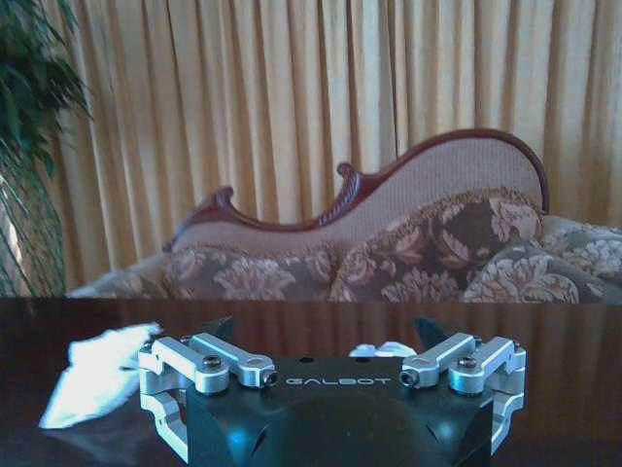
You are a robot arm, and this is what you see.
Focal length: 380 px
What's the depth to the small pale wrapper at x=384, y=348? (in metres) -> Approx. 0.33 metres
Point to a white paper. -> x=98, y=374
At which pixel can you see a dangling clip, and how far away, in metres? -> There isn't a dangling clip in this view.
